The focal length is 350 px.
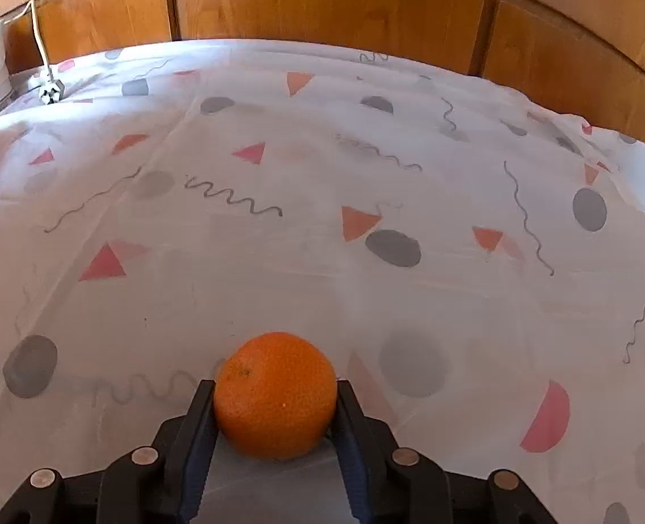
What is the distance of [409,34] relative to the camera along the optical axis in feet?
1.16

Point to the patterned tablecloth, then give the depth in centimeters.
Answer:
(281, 185), 20.8 centimeters

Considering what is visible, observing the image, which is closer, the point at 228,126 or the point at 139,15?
the point at 228,126

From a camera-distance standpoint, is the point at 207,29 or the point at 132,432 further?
the point at 207,29

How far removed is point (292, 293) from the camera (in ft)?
0.50

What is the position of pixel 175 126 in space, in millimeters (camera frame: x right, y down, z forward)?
(-115, -114, 252)

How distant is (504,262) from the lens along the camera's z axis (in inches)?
7.34

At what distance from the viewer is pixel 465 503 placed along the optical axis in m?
0.06

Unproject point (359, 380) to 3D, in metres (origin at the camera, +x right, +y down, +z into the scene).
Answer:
(0.015, 0.045, 0.129)

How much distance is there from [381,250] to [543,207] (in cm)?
13.6

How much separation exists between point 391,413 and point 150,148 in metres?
0.23

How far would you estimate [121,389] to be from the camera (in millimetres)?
111

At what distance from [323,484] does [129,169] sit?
22.2cm

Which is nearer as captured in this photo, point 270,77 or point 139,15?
point 270,77

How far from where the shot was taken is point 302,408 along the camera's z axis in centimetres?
9.2

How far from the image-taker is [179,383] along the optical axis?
0.12 metres

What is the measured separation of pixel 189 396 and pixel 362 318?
78 millimetres

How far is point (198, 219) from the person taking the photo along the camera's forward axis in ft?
0.59
